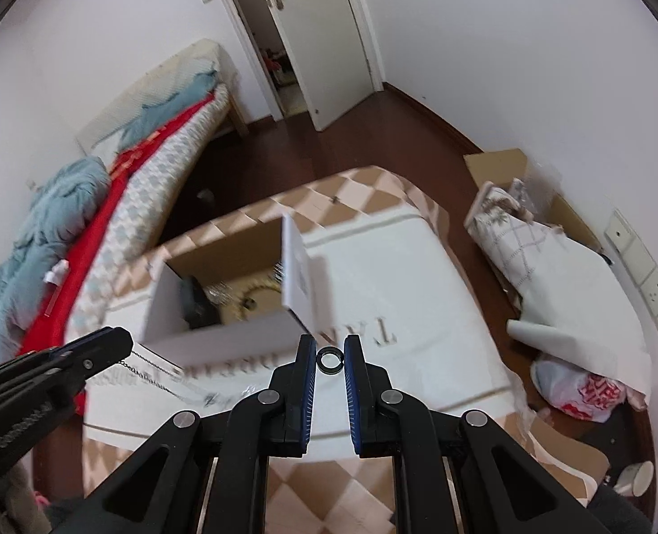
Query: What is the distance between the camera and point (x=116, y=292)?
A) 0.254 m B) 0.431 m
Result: B)
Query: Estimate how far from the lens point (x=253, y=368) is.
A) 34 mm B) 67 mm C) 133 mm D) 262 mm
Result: D)
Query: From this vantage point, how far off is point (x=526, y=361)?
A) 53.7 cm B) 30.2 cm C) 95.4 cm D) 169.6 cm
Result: A)
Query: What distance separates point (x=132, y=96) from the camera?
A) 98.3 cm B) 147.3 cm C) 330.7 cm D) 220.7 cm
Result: B)
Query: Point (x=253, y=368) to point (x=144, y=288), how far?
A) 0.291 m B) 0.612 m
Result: A)
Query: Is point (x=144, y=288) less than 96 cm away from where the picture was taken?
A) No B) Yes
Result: B)
